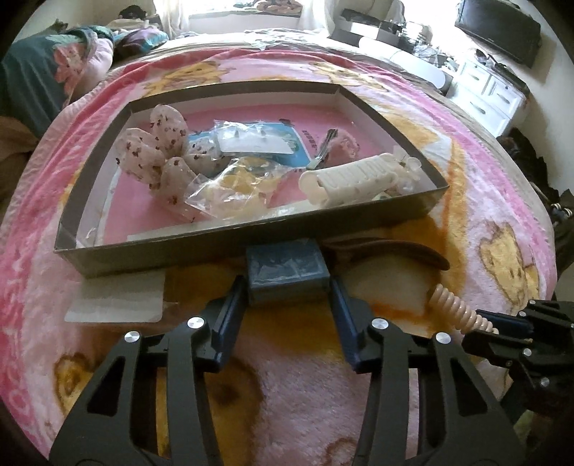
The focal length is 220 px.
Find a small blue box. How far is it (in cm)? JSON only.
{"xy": [290, 269], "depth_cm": 11.1}
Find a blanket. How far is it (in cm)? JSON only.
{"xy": [287, 402], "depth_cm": 8.6}
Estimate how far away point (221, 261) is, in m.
0.132
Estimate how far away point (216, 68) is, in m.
0.391
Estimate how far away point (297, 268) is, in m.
0.111
